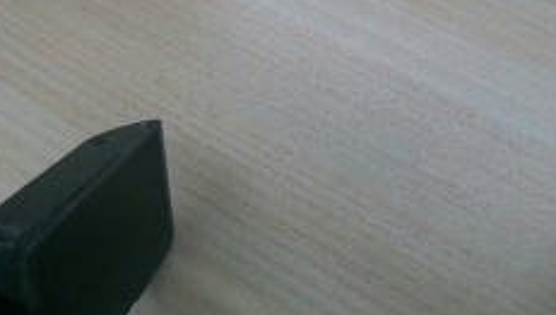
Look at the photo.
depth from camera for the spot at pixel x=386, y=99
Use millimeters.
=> 111
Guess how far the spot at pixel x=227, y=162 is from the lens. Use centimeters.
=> 11.0
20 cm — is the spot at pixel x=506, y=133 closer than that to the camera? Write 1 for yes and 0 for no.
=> 1
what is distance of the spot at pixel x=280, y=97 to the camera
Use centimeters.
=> 11.4
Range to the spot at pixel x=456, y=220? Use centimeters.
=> 9.9
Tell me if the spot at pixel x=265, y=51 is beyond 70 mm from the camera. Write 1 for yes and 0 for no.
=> 1
